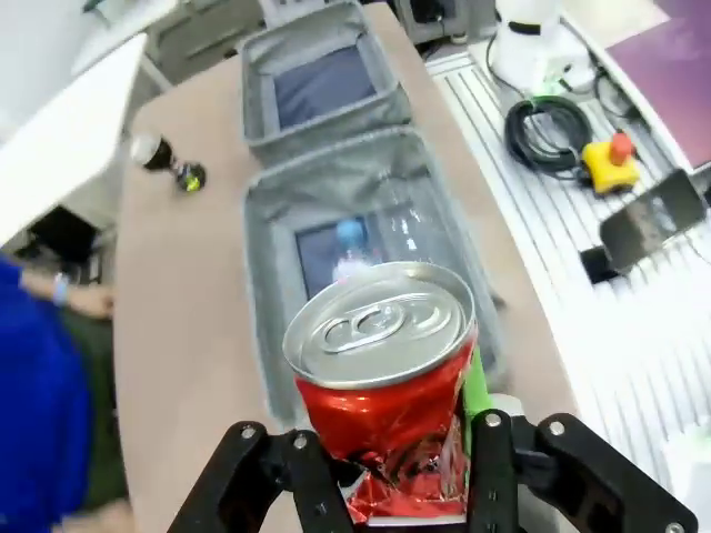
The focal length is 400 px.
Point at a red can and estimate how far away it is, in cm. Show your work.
Pixel: (379, 349)
Edge pixels: (302, 394), (474, 326)
Size in pixels = √((474 - 302)² + (394 - 326)²) = 185 px
True size ≈ 4.8 cm
Depth = focal length · true size / size in pixels = 400 · 4.8 / 185 = 10.4 cm
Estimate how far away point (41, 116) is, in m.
1.03
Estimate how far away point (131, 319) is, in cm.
56.3
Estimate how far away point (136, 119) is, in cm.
76.9
